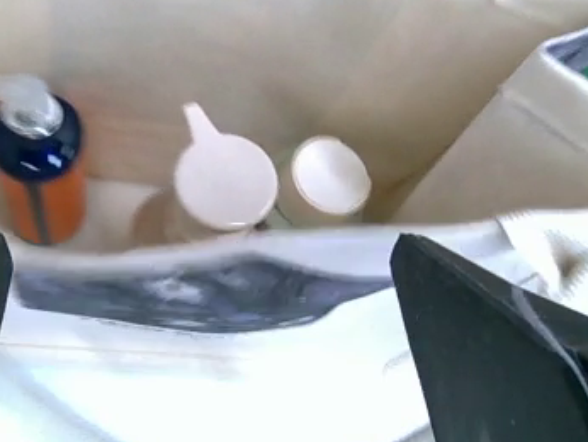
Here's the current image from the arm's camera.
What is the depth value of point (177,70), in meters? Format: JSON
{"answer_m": 0.377}
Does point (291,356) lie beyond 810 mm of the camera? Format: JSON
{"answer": false}
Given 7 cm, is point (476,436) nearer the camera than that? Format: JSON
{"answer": false}
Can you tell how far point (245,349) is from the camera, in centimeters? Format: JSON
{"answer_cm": 48.8}
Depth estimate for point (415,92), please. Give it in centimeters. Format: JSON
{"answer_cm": 36.2}
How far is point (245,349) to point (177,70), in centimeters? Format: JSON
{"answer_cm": 21.4}
